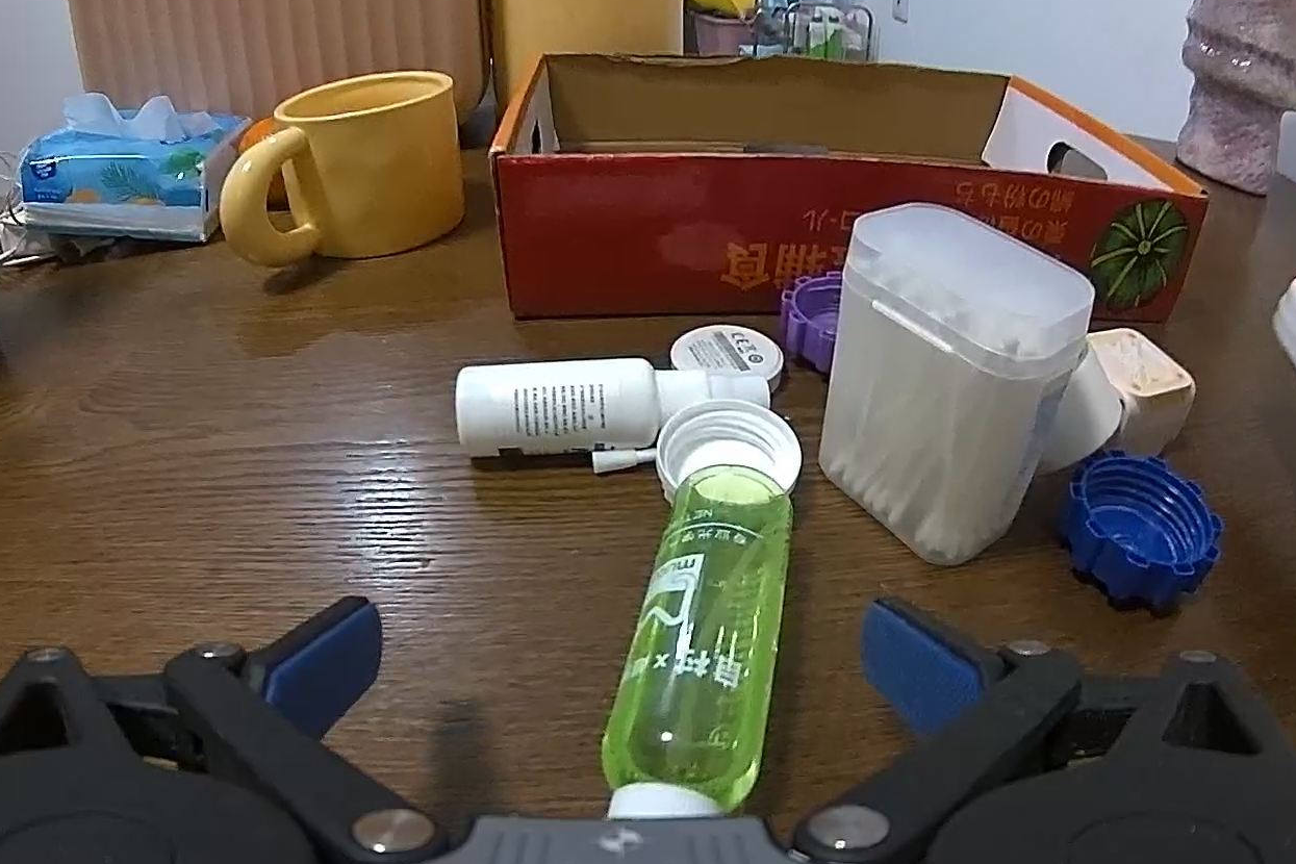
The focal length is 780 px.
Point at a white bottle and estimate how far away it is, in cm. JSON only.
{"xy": [525, 406], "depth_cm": 22.7}
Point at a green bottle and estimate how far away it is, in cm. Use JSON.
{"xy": [687, 720], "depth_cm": 13.9}
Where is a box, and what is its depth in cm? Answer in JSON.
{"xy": [653, 185], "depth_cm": 27.7}
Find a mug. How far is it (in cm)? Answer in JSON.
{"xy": [369, 148], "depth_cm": 33.6}
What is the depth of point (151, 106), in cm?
37.2
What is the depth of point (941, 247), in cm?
18.2
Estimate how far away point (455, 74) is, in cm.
47.4
